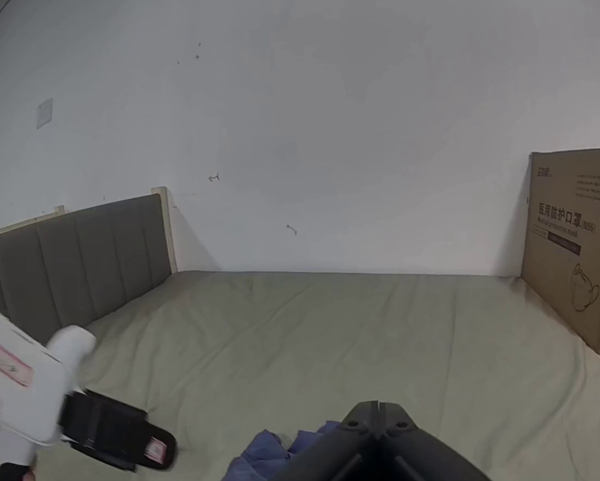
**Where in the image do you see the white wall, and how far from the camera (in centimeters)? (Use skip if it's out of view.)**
(x=361, y=55), 101.5 centimetres

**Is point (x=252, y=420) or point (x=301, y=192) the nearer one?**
point (x=252, y=420)

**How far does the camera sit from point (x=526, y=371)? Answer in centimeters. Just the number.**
45.6

